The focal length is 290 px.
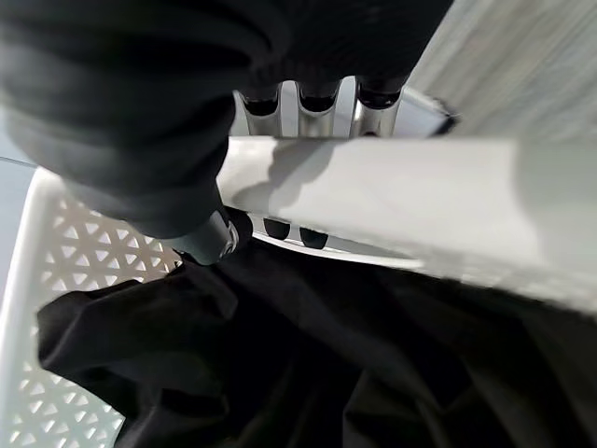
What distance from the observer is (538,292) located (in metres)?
0.084

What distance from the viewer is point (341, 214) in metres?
0.082

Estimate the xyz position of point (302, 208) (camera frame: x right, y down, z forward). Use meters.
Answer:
(0.006, -0.009, 0.090)

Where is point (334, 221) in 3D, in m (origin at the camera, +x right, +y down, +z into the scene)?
(0.014, -0.005, 0.085)

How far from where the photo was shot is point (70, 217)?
143 mm

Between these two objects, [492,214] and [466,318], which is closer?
[492,214]

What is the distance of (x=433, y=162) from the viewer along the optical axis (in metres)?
0.068

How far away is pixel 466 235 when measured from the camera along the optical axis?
0.066 meters

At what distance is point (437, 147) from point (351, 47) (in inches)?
1.16

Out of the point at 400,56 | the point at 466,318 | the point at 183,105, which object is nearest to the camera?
the point at 183,105

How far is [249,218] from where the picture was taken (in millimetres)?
119

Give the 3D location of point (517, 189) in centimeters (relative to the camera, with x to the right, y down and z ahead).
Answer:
(4.7, -1.0, 5.9)

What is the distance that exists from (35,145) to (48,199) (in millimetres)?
109

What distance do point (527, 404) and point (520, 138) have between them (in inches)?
3.53

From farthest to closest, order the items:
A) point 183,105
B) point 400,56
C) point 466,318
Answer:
point 466,318
point 400,56
point 183,105

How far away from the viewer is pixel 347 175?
3.16 inches

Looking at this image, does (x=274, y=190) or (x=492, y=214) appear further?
(x=274, y=190)

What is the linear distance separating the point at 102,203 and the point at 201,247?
33 millimetres

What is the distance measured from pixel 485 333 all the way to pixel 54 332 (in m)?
0.155

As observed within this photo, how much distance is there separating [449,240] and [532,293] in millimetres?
45

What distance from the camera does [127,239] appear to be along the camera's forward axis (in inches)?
6.69

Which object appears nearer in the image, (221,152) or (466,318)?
(221,152)

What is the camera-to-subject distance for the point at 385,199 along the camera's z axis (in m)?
0.074
